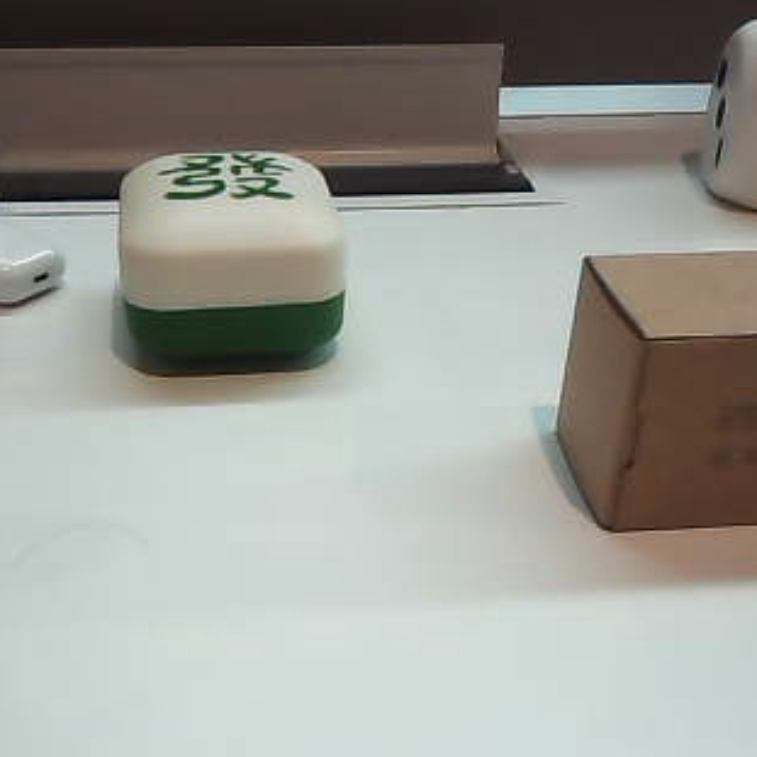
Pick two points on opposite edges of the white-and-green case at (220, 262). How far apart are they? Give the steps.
Physical size ≈ 8.4 cm
Edges: (120, 262), (344, 262)
Size in pixels = 344 − 120 = 224 px
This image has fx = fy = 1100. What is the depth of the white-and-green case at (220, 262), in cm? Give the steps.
Distance from the camera = focal length × physical size ÷ size in pixels = 1100 × 8.4 ÷ 224 = 41.2 cm
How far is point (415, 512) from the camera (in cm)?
36.4
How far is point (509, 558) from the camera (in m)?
0.34
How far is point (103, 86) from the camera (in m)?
0.64
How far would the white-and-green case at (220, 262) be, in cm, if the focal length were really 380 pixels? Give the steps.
Distance from the camera = focal length × physical size ÷ size in pixels = 380 × 8.4 ÷ 224 = 14.2 cm
